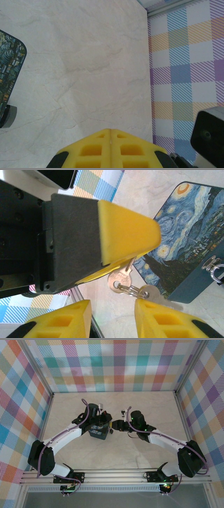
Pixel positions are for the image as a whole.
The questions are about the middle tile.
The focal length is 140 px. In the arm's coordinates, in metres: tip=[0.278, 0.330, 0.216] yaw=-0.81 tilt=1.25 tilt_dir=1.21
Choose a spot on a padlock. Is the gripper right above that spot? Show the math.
Padlock: at (215, 268)
Spot straight below the gripper: (199, 320)
Error right in the image ≈ 0.030 m
Error up in the image ≈ 0.064 m
Image right, in the arm's axes = (cos(yaw), sin(yaw)) = (cos(-0.81), sin(-0.81)) = (0.689, -0.724)
Image up, in the arm's axes = (-sin(yaw), cos(yaw)) = (0.724, 0.689)
Move = error right * image right + error up * image up = 0.030 * (0.689, -0.724) + 0.064 * (0.724, 0.689) = (0.067, 0.022) m
Goal = tip + move = (0.278, 0.330) + (0.067, 0.022) = (0.345, 0.352) m
Length of the move = sqrt(0.067^2 + 0.022^2) = 0.071 m
Lined up (within 0.02 m)? 0.071 >= 0.02, so no
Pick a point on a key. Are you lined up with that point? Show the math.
Key: at (119, 281)
Spot straight below the gripper: (199, 320)
Error right in the image ≈ 0.007 m, after correcting for the viewing angle (in raw pixels, the point is left of the landing spot)
Error up in the image ≈ 0.016 m
Image right, in the arm's axes = (cos(yaw), sin(yaw)) = (cos(-0.81), sin(-0.81)) = (0.689, -0.724)
Image up, in the arm's axes = (-sin(yaw), cos(yaw)) = (0.724, 0.689)
Move = error right * image right + error up * image up = 0.007 * (0.689, -0.724) + 0.016 * (0.724, 0.689) = (0.016, 0.006) m
Goal = tip + move = (0.278, 0.330) + (0.016, 0.006) = (0.294, 0.336) m
Length of the move = sqrt(0.016^2 + 0.006^2) = 0.017 m
Lined up (within 0.02 m)? 0.017 < 0.02, so yes
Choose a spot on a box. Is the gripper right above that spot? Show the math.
Box: at (182, 233)
Spot straight below the gripper: (199, 320)
Error right in the image ≈ 0.017 m, after correcting for the viewing angle (in raw pixels, the point is left of the landing spot)
Error up in the image ≈ 0.119 m
Image right, in the arm's axes = (cos(yaw), sin(yaw)) = (cos(-0.81), sin(-0.81)) = (0.689, -0.724)
Image up, in the arm's axes = (-sin(yaw), cos(yaw)) = (0.724, 0.689)
Move = error right * image right + error up * image up = 0.017 * (0.689, -0.724) + 0.119 * (0.724, 0.689) = (0.098, 0.070) m
Goal = tip + move = (0.278, 0.330) + (0.098, 0.070) = (0.376, 0.400) m
Length of the move = sqrt(0.098^2 + 0.070^2) = 0.120 m
Lined up (within 0.02 m)? 0.120 >= 0.02, so no
